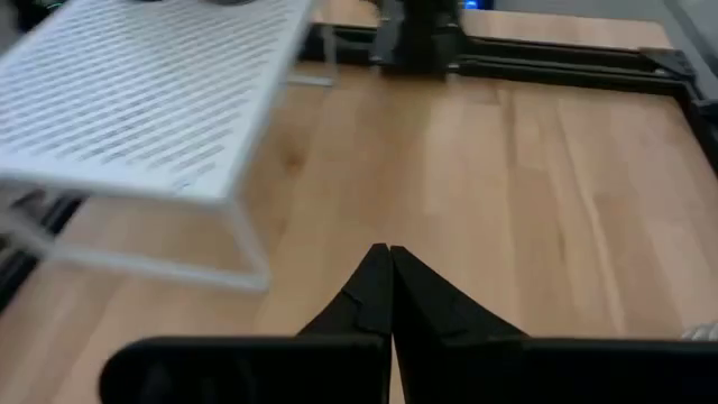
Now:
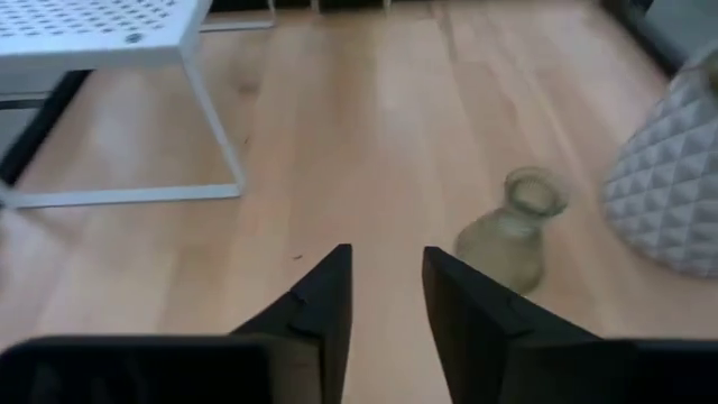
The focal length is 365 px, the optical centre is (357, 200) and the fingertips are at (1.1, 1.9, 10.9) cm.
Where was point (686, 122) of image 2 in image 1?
out of view
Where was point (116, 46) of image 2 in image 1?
[159, 191]
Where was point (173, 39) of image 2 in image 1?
[215, 191]
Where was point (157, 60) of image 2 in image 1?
[196, 209]
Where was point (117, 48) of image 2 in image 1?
[159, 195]
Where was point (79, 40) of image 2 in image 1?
[123, 176]
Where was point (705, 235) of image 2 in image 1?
out of view
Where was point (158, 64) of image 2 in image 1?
[197, 212]
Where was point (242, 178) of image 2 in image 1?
[269, 275]
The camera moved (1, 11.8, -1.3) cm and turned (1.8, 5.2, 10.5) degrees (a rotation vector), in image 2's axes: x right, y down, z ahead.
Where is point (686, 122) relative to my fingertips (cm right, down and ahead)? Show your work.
Match in image 1: out of view, so can't triangulate
Depth ≈ 22.9 cm
Right of the camera ≈ 20.9 cm
Down from the camera ≈ -4.9 cm
Offset = (right, down, depth) - fingertips = (20.9, -4.9, 22.9) - (1.1, 1.9, 10.9) = (19.8, -6.8, 12.0) cm
Between the fingers? no
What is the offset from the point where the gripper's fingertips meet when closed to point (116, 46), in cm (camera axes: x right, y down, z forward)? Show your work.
Match in image 1: (159, 191)
Lens distortion: small
Without the rotation = (159, 191) rotated by (-1.8, -5.2, -10.5) degrees = (117, 244)
Parallax in y = 244 - 46 = 198 px
Pixels from centre = 244 - 200 = 44 px
Depth = (focal length · move down - pixels from centre · move ahead) / parallax = (365 · 11.8 - 44 · (-1.3)) / 198 = (4307 - (-57.2)) / 198 = 4364.2 / 198 = 22.0 cm
Right of the camera ≈ -14.7 cm
Down from the camera ≈ -9.4 cm
Offset = (right, down, depth) - fingertips = (-14.7, -9.4, 22.0) - (1.1, 1.9, 10.9) = (-15.8, -11.3, 11.1) cm
Between the fingers? no
